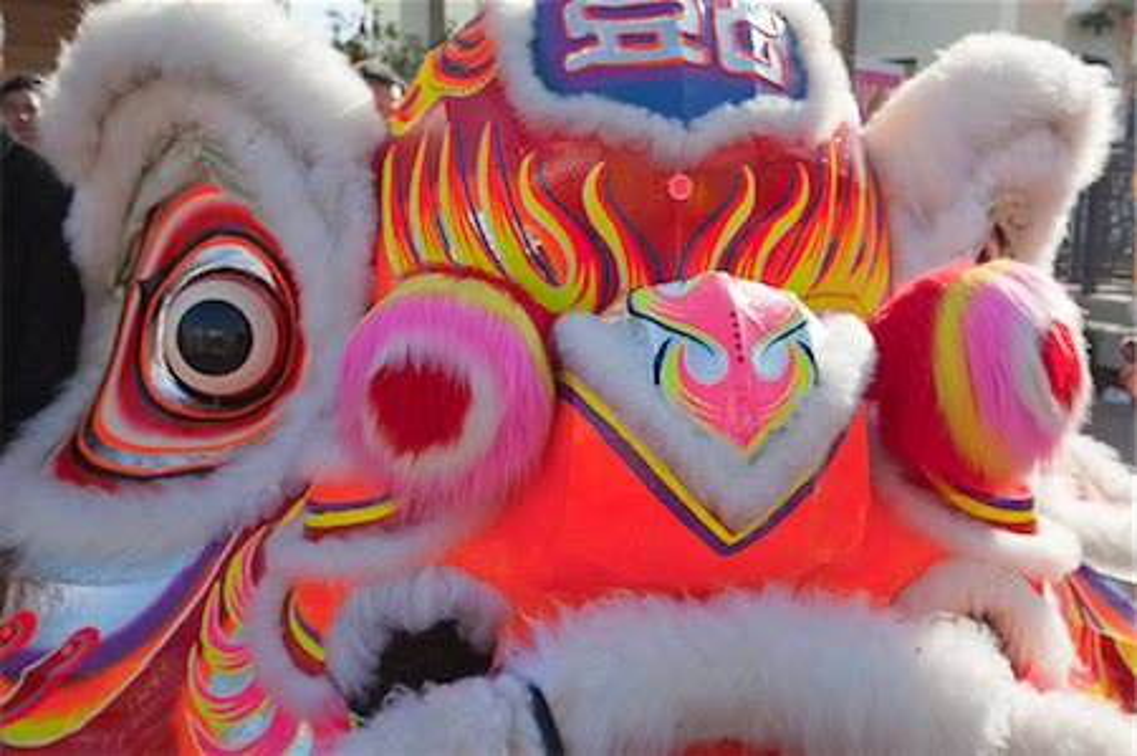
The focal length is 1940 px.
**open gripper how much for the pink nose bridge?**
About 0.12 m.

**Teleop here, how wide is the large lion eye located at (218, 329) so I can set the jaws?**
About 0.12 m.

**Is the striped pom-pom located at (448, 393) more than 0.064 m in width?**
Yes.

